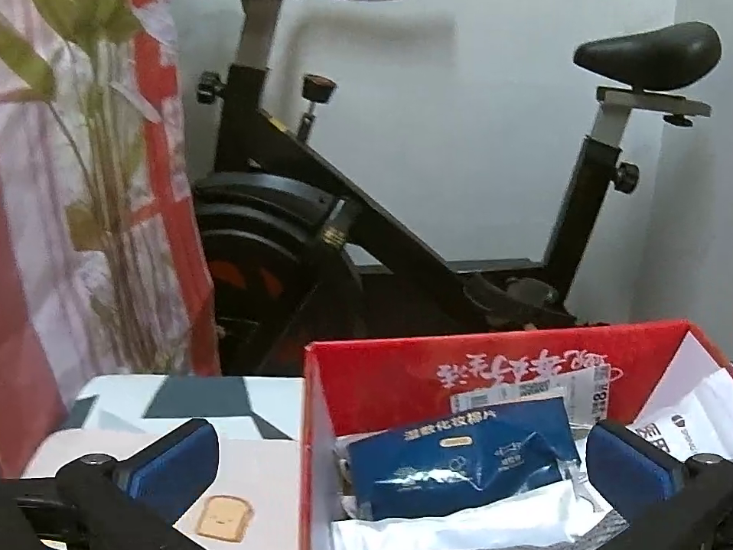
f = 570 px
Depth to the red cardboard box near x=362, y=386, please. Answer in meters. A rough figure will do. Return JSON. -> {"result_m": 0.42}
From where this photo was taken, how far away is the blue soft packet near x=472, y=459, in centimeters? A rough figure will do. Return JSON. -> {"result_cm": 33}
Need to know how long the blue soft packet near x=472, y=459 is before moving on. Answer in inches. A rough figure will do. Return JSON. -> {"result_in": 5}
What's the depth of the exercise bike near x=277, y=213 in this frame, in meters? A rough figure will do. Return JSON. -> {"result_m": 0.92}
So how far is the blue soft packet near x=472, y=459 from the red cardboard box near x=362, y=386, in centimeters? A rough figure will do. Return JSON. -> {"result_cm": 12}
